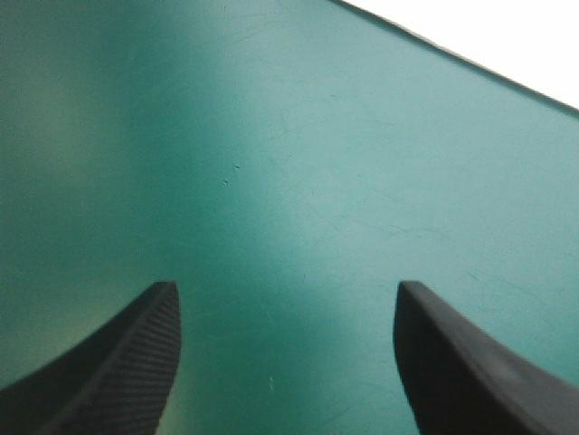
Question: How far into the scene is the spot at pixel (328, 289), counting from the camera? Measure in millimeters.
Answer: 299mm

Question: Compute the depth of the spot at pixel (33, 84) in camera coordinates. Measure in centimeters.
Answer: 33.7cm

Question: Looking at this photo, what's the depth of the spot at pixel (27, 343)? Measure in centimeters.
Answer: 29.5cm

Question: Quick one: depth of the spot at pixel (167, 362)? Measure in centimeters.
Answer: 10.9cm

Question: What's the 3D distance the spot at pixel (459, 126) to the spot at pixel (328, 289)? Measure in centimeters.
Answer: 15.0cm

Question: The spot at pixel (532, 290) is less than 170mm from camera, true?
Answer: no

